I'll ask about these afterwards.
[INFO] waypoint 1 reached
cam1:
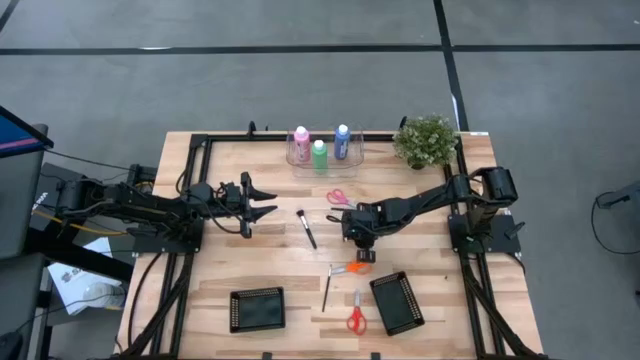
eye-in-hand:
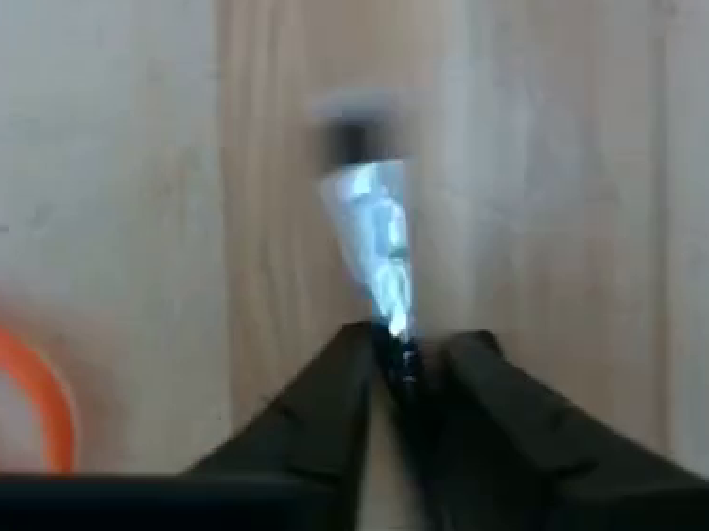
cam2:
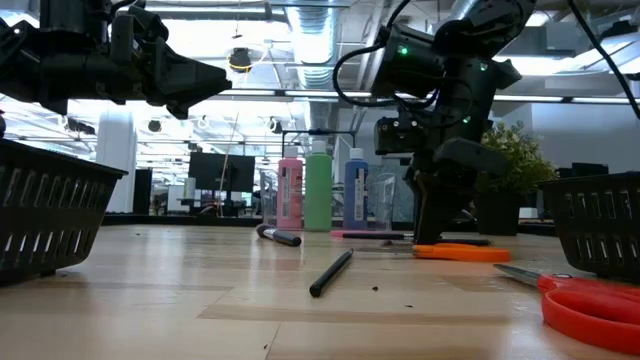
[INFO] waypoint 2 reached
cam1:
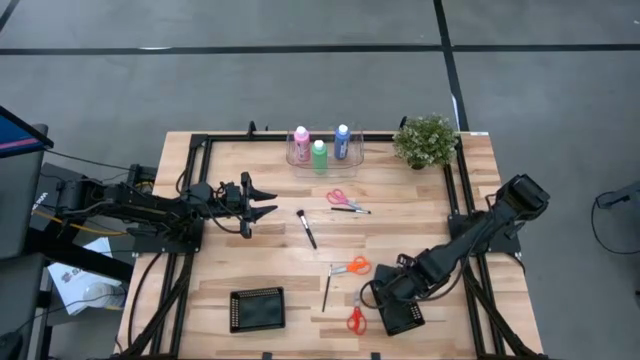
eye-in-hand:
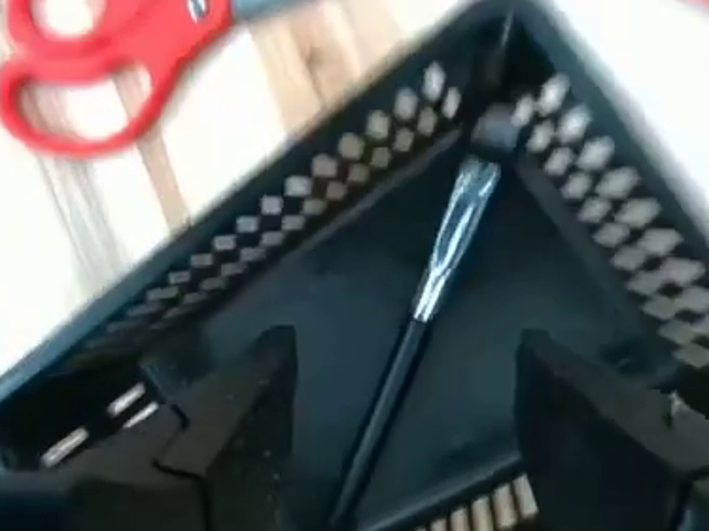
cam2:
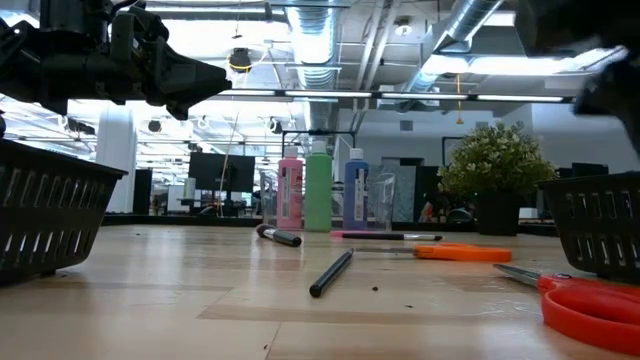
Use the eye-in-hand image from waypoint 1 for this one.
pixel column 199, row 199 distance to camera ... 90 millimetres
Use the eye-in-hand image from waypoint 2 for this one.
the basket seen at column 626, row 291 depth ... 155 millimetres
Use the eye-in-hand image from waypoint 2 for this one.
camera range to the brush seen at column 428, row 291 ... 165 millimetres
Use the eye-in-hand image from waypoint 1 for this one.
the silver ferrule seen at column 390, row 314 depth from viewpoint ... 91 millimetres
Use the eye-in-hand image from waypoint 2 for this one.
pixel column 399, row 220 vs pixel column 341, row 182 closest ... pixel column 341, row 182
